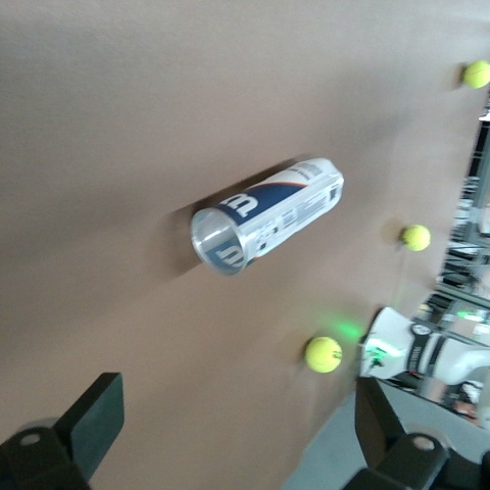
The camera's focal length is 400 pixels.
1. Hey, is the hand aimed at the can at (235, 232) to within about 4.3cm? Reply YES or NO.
NO
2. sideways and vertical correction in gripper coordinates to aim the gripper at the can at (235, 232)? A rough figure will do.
left by 2cm, up by 6cm
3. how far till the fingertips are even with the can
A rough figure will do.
about 24cm
